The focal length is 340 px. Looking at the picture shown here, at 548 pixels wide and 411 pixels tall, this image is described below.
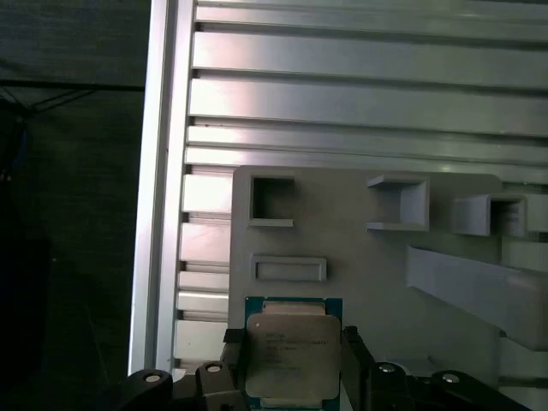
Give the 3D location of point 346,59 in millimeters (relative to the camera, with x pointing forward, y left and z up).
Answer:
(281, -62, 124)

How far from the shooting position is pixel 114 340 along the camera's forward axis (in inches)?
43.57

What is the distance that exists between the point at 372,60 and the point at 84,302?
117.0cm

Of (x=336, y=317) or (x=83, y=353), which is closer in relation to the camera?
(x=336, y=317)

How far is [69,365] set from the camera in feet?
3.619

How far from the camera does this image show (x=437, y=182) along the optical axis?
10.73 inches

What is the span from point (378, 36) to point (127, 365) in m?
1.194

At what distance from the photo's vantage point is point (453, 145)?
0.919ft

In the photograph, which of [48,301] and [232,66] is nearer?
[232,66]

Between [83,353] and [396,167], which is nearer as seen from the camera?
[396,167]

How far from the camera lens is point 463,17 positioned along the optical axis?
0.925ft

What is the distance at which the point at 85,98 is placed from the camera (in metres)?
1.143

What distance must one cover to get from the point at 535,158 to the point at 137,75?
1.174 meters

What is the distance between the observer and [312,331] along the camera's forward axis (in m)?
0.152

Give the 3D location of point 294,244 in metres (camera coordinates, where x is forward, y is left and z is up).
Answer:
(0.272, -0.018, -0.028)

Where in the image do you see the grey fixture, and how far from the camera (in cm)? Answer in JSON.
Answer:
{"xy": [360, 274], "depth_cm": 27.1}

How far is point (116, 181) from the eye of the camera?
1.131 m

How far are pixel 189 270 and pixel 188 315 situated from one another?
37 millimetres
